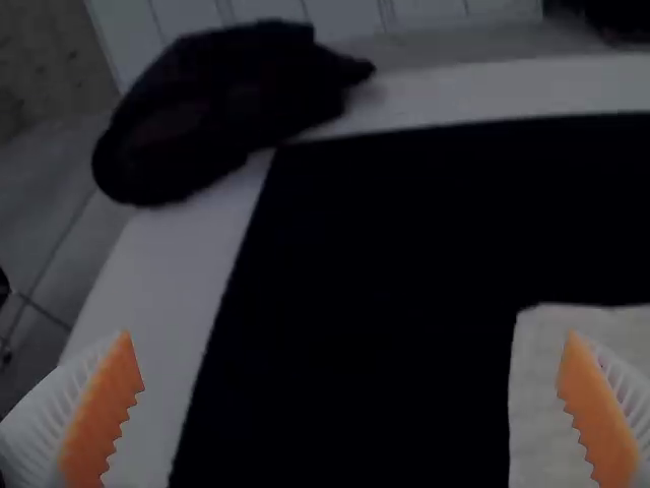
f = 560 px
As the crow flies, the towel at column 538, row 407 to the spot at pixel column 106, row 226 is 223 centimetres.
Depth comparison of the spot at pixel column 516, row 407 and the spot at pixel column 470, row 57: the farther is the spot at pixel column 470, row 57.
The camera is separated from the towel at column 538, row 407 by 38 centimetres.
